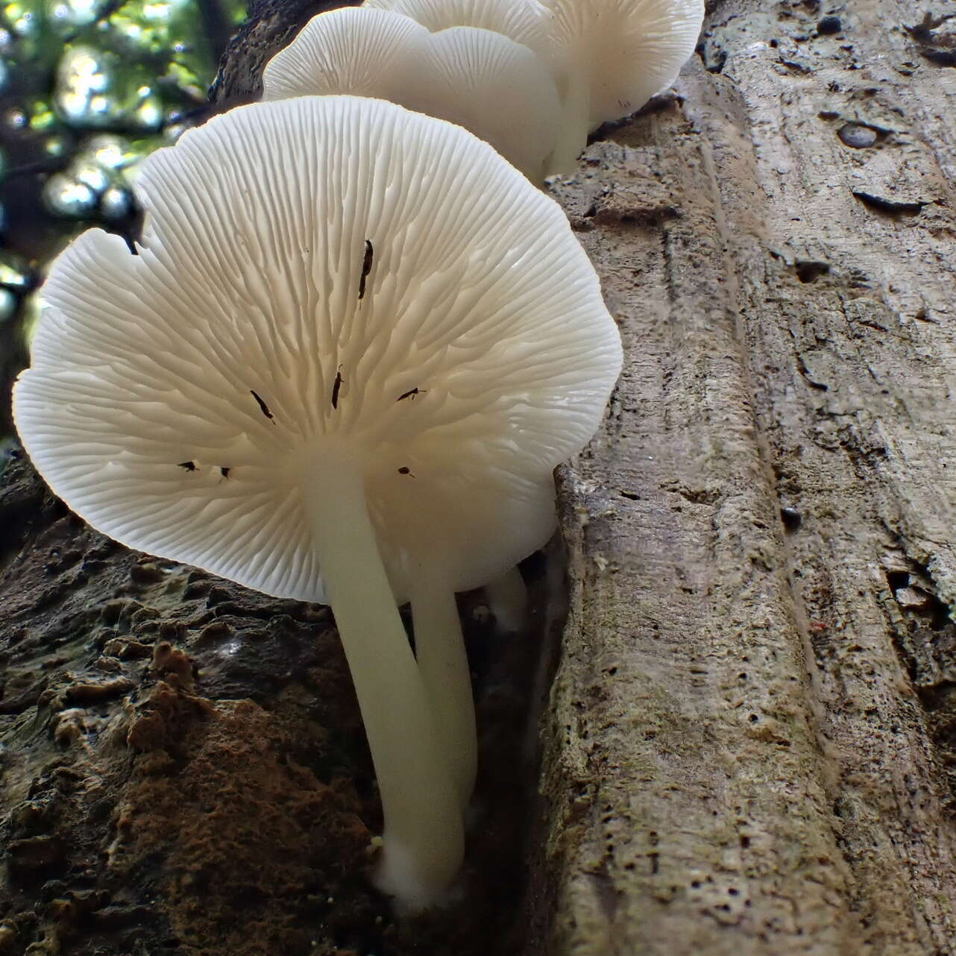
### will need to grip the white mushroom @ <327, 396>, how wide is it
(Unit: centimetres)
approx. 5.7 centimeters

### How long does the curved mushroom stalk @ <384, 690> measure from end to end (centimetres)?
approx. 4.2 centimeters

### How far apart are the curved mushroom stalk @ <384, 690> and the white mushroom @ <327, 396> in real space, point to point (centimetres)?
approx. 2.9 centimeters

